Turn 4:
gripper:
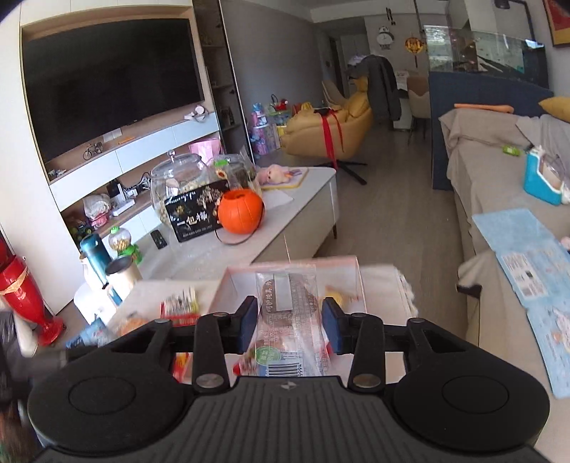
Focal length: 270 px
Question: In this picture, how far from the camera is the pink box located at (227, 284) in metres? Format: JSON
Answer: {"answer_m": 0.39}

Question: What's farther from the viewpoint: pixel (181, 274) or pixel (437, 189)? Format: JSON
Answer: {"answer": "pixel (437, 189)"}

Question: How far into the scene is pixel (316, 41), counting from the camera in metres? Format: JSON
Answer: {"answer_m": 4.31}

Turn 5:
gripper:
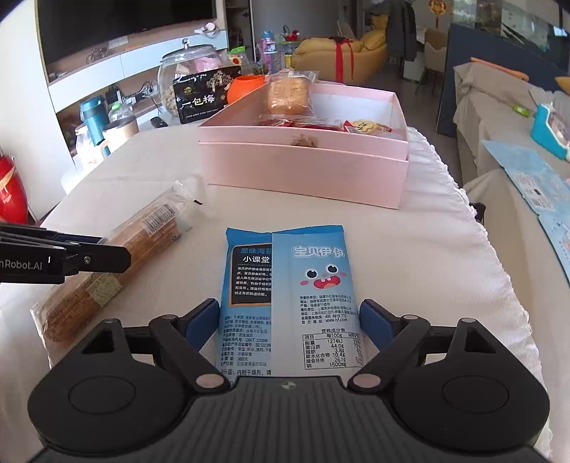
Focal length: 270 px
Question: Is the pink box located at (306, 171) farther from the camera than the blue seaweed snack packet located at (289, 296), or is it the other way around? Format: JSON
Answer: {"answer": "pink box"}

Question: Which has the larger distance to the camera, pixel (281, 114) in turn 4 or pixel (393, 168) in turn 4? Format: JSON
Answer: {"answer": "pixel (281, 114) in turn 4"}

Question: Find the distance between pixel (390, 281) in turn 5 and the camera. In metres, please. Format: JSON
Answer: {"answer_m": 0.17}

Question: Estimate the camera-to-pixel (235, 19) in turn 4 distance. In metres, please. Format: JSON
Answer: {"answer_m": 2.40}

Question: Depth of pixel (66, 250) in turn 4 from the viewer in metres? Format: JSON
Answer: {"answer_m": 1.31}

